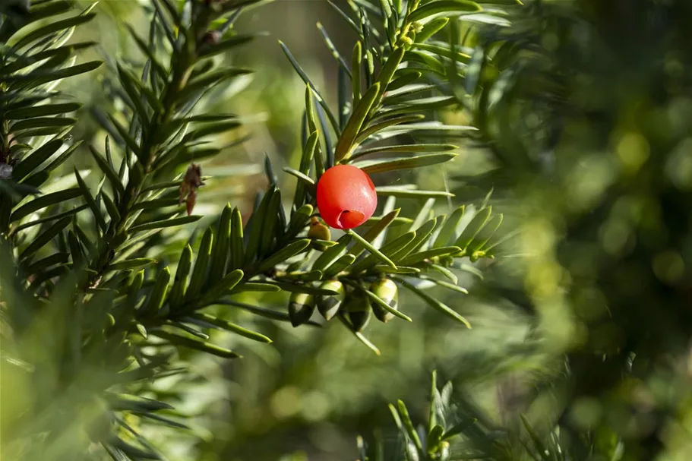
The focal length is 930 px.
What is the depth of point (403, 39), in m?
0.15
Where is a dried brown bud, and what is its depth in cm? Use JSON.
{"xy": [191, 187], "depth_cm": 14.5}
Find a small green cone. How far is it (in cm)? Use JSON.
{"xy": [386, 296], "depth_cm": 15.3}
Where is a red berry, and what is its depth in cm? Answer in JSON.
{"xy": [346, 197], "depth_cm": 14.3}
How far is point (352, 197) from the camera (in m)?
0.14
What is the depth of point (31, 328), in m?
0.12
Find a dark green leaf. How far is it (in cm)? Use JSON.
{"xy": [404, 162], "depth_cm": 15.6}
